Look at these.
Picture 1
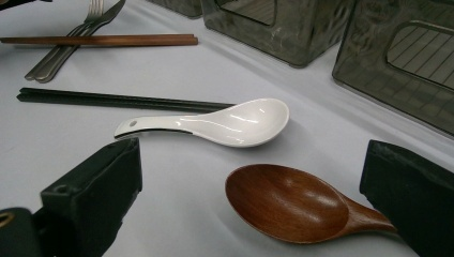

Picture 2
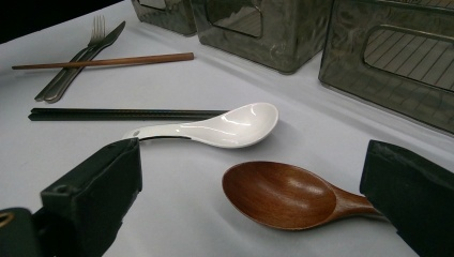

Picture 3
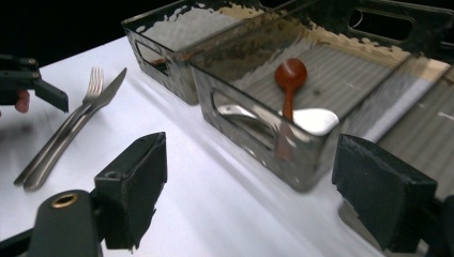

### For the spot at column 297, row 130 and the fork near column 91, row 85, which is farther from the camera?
fork near column 91, row 85

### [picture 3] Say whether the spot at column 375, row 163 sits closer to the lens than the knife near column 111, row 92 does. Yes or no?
Yes

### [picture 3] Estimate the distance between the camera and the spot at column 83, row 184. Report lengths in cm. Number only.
23.5

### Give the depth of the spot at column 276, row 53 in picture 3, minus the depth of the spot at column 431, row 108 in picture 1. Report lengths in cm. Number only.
16.9

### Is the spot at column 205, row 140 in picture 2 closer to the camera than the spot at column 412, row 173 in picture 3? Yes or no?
No

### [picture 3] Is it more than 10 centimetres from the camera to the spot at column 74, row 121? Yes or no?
Yes

